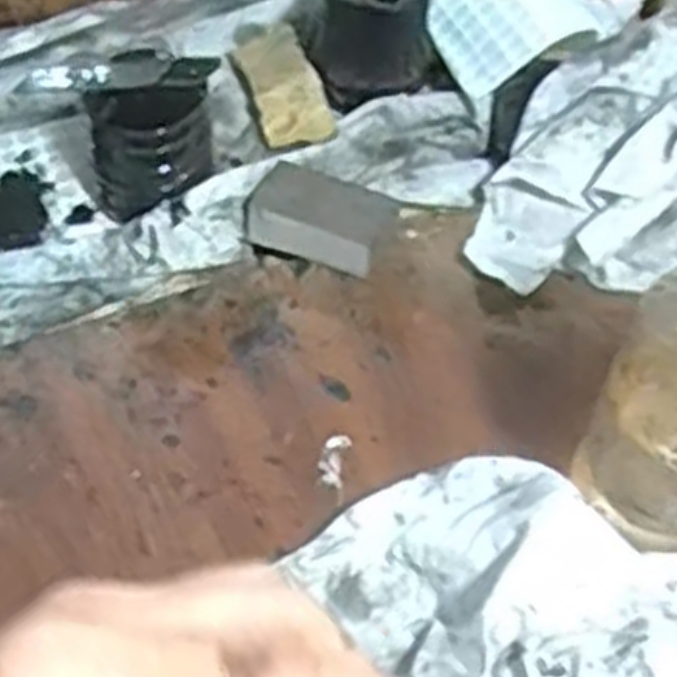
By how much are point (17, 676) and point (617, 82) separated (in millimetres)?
467

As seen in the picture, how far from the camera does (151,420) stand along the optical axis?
0.56 m

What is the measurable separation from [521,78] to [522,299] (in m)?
0.12

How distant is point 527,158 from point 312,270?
0.399ft

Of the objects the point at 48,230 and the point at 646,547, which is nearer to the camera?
the point at 646,547

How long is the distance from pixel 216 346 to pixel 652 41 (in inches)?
10.35

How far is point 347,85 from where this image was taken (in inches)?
26.49

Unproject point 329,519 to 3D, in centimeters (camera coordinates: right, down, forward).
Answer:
(-0.4, 7.8, 52.1)

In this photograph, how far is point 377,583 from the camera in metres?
0.51

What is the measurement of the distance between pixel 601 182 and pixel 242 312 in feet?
0.61

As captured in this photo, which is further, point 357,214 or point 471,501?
point 357,214

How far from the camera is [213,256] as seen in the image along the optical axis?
0.62 m

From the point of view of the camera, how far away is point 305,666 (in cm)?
22.8

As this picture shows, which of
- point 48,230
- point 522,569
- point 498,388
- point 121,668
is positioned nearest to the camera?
point 121,668

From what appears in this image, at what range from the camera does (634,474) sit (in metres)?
0.46

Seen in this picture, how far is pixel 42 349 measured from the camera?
0.58 m

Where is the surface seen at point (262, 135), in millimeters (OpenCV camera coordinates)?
(-42, -111, 661)

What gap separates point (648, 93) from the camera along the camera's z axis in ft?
1.99

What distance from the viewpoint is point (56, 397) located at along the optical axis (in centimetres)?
56.2

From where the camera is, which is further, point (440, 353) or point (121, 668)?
point (440, 353)

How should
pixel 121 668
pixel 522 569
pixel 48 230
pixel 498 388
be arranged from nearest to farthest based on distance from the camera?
pixel 121 668 < pixel 522 569 < pixel 498 388 < pixel 48 230

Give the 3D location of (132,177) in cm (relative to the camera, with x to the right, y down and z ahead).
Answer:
(-10.3, -8.1, 60.2)

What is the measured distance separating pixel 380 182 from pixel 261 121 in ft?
0.24
